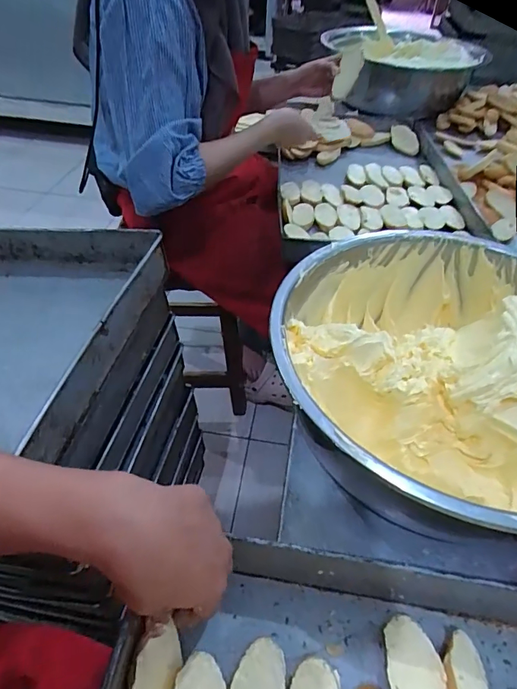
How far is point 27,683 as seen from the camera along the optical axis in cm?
36.1

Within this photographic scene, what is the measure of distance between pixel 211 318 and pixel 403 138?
2.480ft

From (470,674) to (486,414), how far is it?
0.689ft

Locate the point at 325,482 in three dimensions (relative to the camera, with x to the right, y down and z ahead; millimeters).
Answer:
(71, 147, 481)

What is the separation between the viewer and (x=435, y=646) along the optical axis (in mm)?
373

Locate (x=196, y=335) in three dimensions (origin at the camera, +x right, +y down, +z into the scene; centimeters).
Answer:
(-21.3, -3.2, 155.2)

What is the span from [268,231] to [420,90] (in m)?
0.783

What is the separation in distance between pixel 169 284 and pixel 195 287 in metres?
0.070

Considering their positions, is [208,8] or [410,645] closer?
[410,645]

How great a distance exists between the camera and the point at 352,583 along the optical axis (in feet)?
1.274

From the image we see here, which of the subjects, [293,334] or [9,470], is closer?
[9,470]

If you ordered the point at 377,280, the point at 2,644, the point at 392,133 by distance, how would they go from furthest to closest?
the point at 392,133, the point at 377,280, the point at 2,644

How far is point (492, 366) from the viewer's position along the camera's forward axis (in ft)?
1.435

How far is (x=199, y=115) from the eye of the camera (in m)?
0.734

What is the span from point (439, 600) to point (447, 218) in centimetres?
70.3

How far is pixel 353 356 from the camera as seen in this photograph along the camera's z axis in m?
0.462

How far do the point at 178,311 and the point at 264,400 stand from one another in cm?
41.0

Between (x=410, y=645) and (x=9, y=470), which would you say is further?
(x=410, y=645)

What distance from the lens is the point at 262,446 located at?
1.230 meters

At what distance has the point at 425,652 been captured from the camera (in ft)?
1.165

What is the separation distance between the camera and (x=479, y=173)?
98.2cm

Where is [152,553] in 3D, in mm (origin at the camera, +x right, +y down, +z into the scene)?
(-61, 120, 260)

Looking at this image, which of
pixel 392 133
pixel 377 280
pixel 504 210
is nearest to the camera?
pixel 377 280
